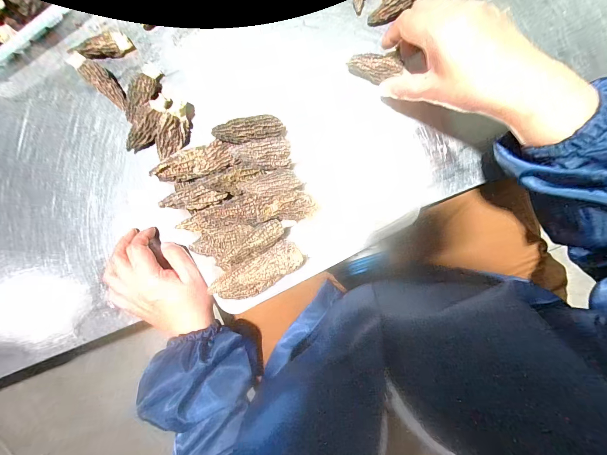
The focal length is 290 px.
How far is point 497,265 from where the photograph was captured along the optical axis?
1.206 ft

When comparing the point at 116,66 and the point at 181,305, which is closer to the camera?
the point at 181,305

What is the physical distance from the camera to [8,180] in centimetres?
41.0

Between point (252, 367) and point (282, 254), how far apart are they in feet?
0.535

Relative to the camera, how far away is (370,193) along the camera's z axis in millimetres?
423

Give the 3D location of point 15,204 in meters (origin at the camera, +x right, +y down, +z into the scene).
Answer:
(-0.407, -0.033, 0.404)

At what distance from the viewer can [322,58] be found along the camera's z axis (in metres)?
0.412

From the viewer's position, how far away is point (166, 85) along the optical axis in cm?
37.0

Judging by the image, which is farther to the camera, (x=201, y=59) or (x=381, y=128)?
(x=381, y=128)

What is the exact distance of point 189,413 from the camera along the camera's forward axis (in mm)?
308

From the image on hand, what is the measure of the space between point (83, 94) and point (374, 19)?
389mm

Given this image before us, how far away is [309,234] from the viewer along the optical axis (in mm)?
391

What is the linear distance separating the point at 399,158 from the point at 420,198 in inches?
2.66

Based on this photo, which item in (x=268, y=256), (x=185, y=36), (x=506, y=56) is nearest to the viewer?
(x=506, y=56)

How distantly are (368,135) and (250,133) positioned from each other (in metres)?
0.199

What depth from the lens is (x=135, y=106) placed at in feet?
1.169

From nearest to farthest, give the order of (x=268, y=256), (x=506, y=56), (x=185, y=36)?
1. (x=506, y=56)
2. (x=268, y=256)
3. (x=185, y=36)

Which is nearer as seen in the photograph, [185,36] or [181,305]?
[181,305]

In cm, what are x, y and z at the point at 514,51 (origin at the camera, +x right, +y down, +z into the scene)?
(16.4, -13.7, 22.3)

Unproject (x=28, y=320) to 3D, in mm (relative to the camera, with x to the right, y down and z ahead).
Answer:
(-471, 159, 490)

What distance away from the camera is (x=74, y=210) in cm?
39.1

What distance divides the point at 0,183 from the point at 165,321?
1.086ft

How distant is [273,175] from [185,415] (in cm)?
27.5
